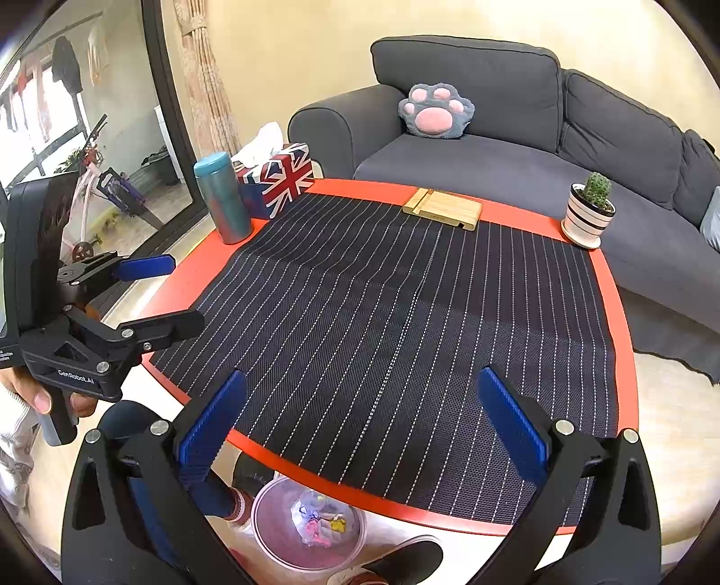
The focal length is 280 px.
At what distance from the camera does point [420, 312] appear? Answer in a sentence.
The range from the camera to point [420, 312] is 31.6 cm.
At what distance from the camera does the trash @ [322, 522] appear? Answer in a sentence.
The range from the camera to the trash @ [322, 522] is 46.8 cm.
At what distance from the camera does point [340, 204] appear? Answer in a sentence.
The range from the camera to point [340, 204] is 51.0 cm.
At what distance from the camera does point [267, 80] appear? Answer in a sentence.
The range from the camera to point [267, 80] is 104.0 cm.
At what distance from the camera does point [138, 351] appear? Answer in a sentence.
The range from the camera to point [138, 351] is 10.6 cm.
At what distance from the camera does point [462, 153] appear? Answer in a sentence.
The range from the camera to point [462, 153] is 76.3 cm.
